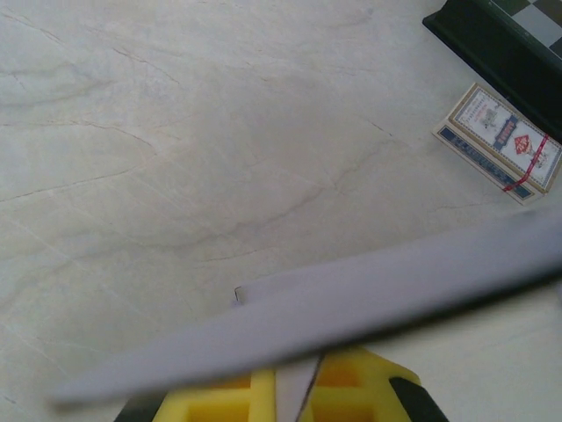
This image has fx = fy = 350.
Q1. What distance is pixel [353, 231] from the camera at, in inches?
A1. 8.5

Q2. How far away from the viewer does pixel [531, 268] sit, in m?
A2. 0.228

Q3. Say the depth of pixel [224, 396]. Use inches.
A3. 2.3

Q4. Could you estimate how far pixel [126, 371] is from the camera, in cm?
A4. 16.0

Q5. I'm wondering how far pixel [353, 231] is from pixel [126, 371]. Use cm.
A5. 14.5

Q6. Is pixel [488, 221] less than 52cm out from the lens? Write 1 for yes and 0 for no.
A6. 1

